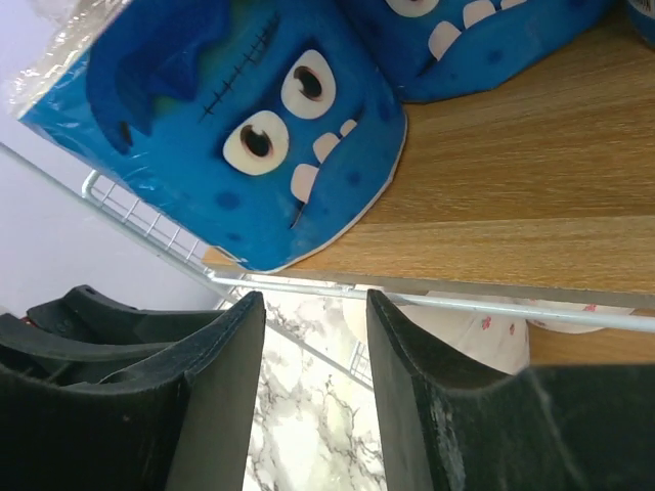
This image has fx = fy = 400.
Give me the range from the camera to the spot at (312,126). Give it in m.
0.135
Which has more distance from the camera: the spot at (288,366) or the spot at (61,133)?
spot at (288,366)
How far is the spot at (450,225) from where the picture was taken in m?
0.131
Is the spot at (27,236) in excess of 0.7 metres from the lens?
nope
